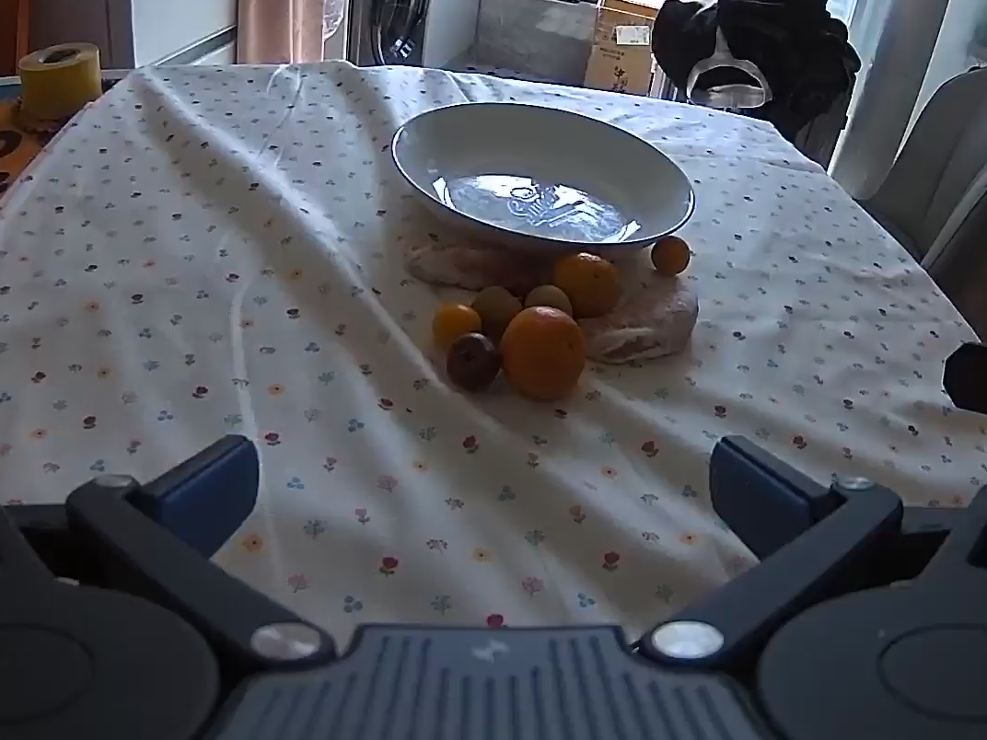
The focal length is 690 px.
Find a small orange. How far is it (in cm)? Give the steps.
Location: (543, 352)
Endpoints: (543, 306), (543, 399)
Size in pixels = 399 - 306 = 93 px
Actual size ~ 4.3 cm
Distance = focal length * actual size / size in pixels = 690 * 4.3 / 93 = 31.9 cm
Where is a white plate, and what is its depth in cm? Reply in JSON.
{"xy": [528, 177], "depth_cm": 50.0}
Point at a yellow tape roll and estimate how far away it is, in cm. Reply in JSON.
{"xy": [58, 77], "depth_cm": 49.7}
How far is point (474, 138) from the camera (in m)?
0.509
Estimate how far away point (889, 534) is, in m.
0.076
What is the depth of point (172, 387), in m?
0.295
